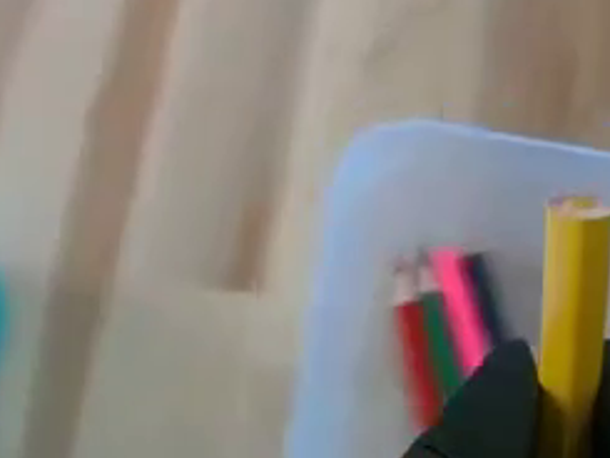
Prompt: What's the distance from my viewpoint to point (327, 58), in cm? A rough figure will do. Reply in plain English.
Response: The camera sees point (327, 58) at a depth of 28 cm.

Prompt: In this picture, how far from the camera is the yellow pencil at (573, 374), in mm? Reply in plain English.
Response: The camera is separated from the yellow pencil at (573, 374) by 83 mm.

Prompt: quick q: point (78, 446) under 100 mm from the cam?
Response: no

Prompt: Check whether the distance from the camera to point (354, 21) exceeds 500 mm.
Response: no

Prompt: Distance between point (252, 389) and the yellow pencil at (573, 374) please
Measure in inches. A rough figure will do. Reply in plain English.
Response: A straight line from point (252, 389) to the yellow pencil at (573, 374) would be 7 in long.

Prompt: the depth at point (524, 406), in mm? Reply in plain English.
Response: Point (524, 406) appears at a camera distance of 79 mm.

